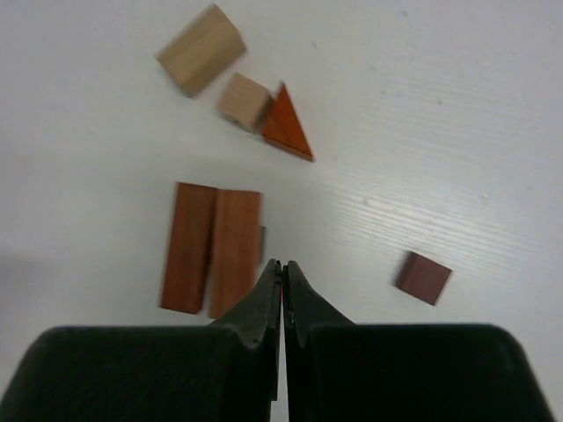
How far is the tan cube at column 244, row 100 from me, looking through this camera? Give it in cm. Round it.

25 cm.

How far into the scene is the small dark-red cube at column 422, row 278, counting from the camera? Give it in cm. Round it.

25 cm.

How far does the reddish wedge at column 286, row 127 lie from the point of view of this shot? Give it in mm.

242 mm.

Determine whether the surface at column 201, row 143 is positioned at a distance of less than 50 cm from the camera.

Yes.

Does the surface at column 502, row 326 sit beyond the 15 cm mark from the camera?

Yes.

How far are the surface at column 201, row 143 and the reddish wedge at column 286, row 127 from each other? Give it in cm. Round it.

8 cm.

